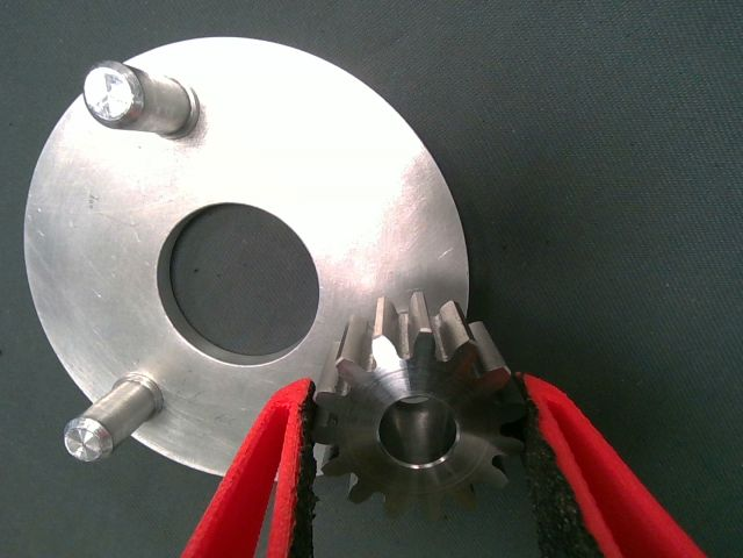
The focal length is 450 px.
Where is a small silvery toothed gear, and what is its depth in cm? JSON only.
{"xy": [416, 395], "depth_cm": 8.3}
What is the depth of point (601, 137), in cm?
11.8
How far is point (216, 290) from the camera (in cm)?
13.8
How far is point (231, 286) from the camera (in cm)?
13.7
